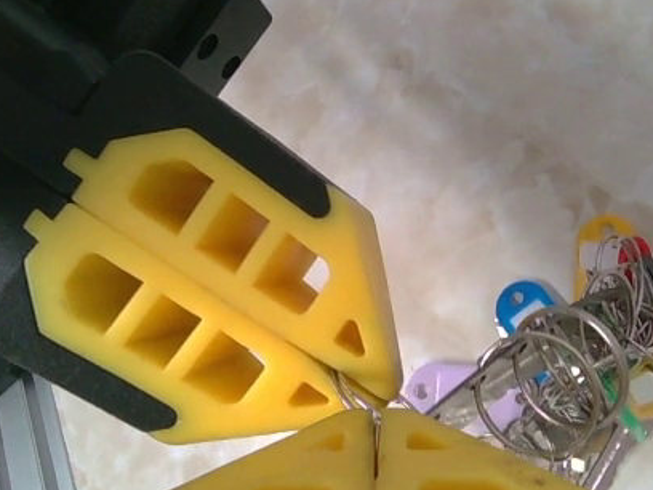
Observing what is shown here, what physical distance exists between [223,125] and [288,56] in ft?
0.94

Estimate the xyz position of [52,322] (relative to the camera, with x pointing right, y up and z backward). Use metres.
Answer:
(-0.043, -0.012, -0.102)

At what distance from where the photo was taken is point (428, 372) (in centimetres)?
25.8

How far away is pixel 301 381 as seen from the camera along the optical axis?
10.7cm

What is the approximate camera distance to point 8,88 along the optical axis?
9.5 centimetres

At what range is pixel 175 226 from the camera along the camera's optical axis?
0.10 meters

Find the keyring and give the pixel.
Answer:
[565, 369]

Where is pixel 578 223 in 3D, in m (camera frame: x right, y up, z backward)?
(0.102, 0.009, -0.248)

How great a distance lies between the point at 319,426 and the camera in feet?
0.28

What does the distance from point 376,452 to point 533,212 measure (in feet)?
0.66

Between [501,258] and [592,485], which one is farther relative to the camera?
[501,258]

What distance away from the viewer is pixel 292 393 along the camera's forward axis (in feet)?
0.35

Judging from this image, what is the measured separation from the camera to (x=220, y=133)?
9.8cm

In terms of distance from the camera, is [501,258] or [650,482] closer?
[650,482]

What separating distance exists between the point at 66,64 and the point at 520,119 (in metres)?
0.22

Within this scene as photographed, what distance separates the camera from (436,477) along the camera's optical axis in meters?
0.07

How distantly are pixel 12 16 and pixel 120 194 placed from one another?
3.1cm

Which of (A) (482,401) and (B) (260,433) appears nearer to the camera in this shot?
(B) (260,433)
